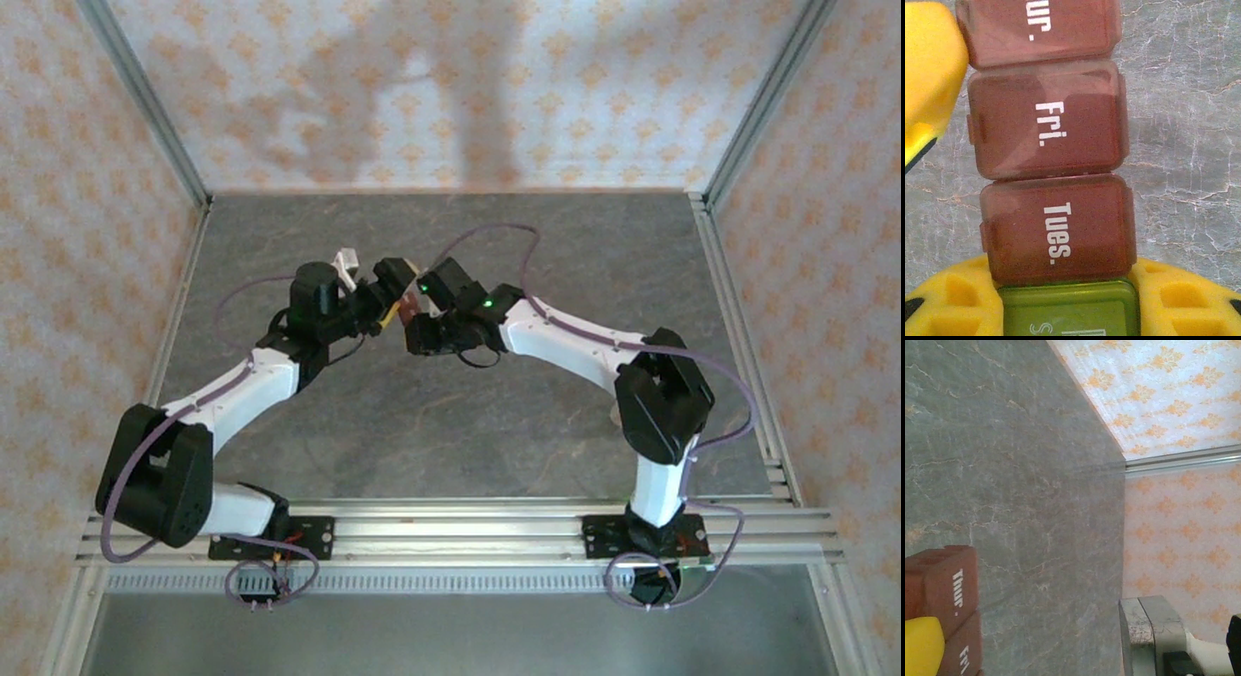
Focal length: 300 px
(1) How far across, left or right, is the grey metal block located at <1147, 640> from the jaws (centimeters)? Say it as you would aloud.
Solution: two centimetres to the right
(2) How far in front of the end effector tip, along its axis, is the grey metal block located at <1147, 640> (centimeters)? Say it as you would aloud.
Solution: one centimetre
